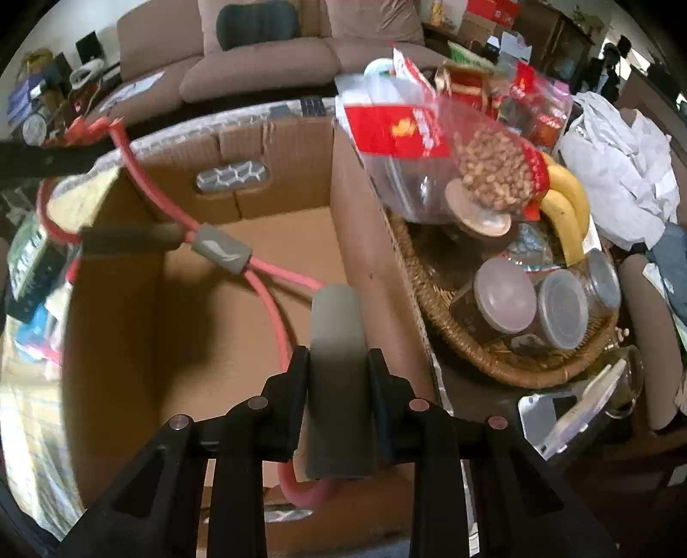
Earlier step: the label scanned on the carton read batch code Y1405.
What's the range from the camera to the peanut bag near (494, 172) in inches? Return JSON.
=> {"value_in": 9.2}
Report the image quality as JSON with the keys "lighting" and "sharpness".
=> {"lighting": "indoor, moderate", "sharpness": "slightly soft"}
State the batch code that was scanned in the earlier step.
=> Y1405
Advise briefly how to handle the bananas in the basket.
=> Grip gently to avoid bruising them.
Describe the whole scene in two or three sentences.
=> A black gripper holds a grey foam-like handle attached to a pinkish-red tube over an open cardboard box. To the right, a round wicker basket holds lidded jars, bananas and bags of food. A sofa with cushions stands in the background of what looks like a cluttered living room.
